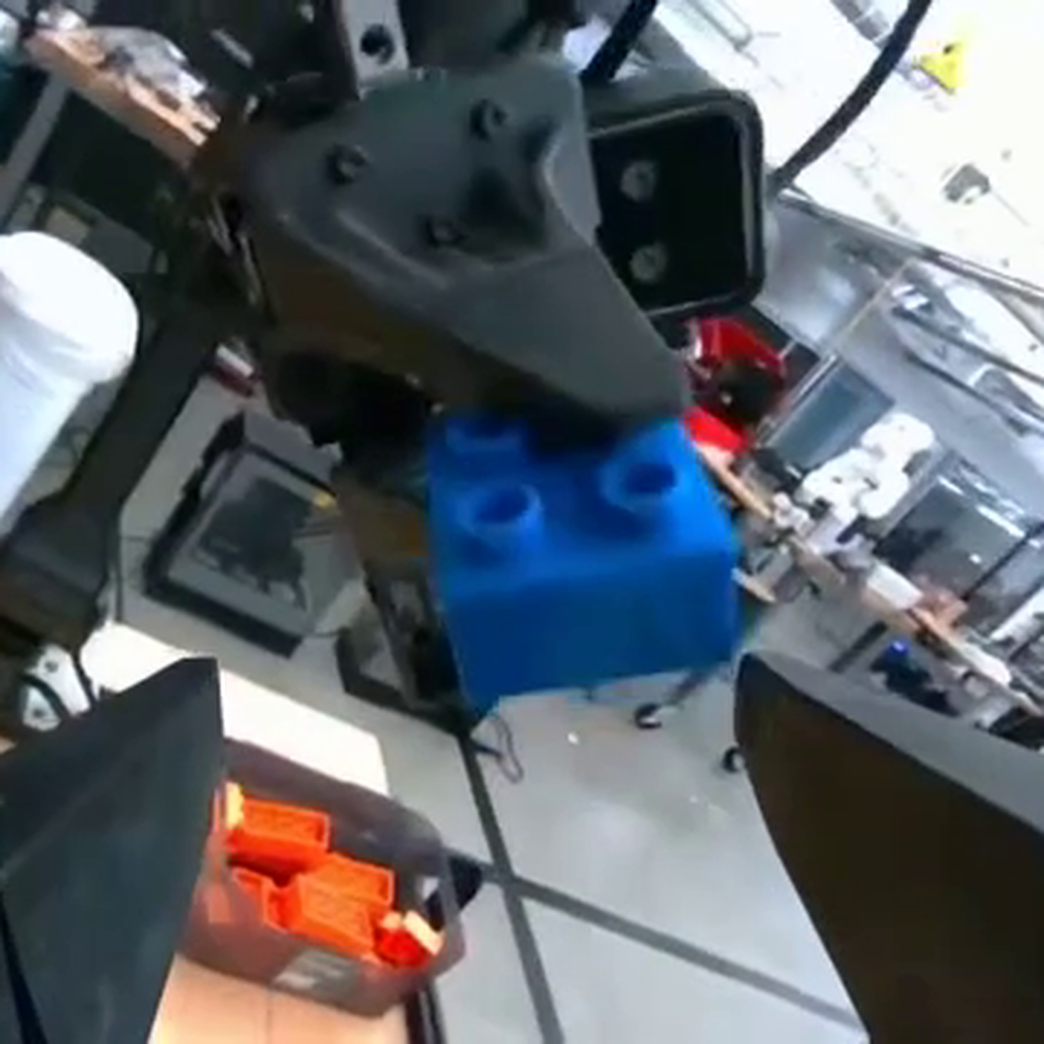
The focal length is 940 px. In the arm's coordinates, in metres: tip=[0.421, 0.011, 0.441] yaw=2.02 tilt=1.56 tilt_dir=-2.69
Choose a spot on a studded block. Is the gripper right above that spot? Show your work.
Studded block: pixel (575, 558)
Going straight down, the gripper lands at: (477, 686)
Error right in the picture: about 0.001 m
Error up in the picture: about 0.002 m
Picture right, in the arm's axes = (cos(yaw), sin(yaw)) = (cos(2.02), sin(2.02)) = (-0.434, 0.901)
Picture up, in the arm's axes = (-sin(yaw), cos(yaw)) = (-0.901, -0.434)
Move = error right * picture right + error up * picture up = 0.001 * (-0.434, 0.901) + 0.002 * (-0.901, -0.434) = (-0.002, 0.000) m
Target = tip + move = (0.421, 0.011) + (-0.002, 0.000) = (0.419, 0.011) m
Length of the move = sqrt((-0.002)^2 + 0.000^2) = 0.002 m
Lined up (within 0.02 m)? 0.002 < 0.02, so yes
